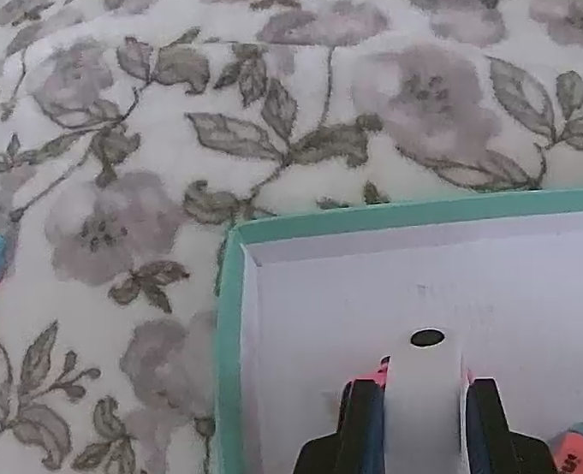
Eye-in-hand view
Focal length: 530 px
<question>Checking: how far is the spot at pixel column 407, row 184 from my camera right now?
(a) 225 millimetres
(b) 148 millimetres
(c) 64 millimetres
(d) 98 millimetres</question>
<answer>(a)</answer>
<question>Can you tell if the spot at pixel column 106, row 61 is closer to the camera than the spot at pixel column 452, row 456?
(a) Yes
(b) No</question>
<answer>(b)</answer>
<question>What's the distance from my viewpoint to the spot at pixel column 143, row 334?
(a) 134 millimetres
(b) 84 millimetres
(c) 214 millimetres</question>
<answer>(c)</answer>
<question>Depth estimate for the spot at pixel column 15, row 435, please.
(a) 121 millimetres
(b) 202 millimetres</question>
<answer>(b)</answer>
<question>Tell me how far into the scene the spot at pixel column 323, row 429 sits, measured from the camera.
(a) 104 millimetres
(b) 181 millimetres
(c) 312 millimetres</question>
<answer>(b)</answer>
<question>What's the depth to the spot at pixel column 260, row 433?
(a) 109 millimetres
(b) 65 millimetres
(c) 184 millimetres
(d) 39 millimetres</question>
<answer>(c)</answer>
